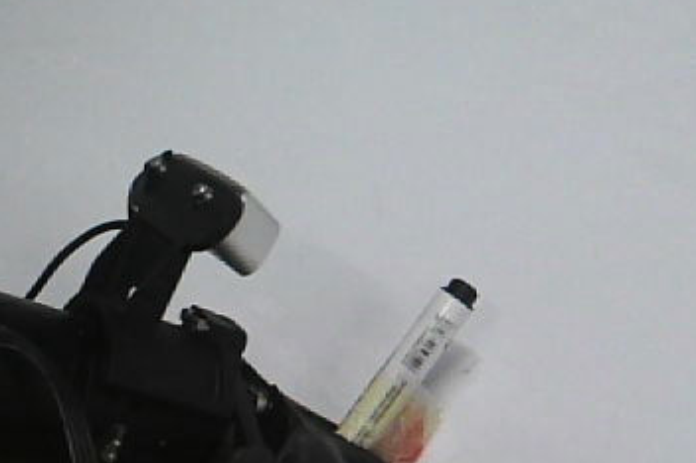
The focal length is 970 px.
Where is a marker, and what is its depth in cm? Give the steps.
Pixel: (443, 315)
Endpoints: (354, 442), (466, 281)
Span in pixels = √((466 - 354)² + (442 - 281)²) = 196 px
Actual span ≈ 8.2 cm
Distance = focal length · actual span / span in pixels = 970 · 8.2 / 196 = 40.6 cm
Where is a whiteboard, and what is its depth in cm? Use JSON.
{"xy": [570, 58], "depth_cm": 46.4}
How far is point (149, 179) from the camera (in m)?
0.329
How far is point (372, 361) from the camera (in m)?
0.430
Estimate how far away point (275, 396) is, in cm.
35.4
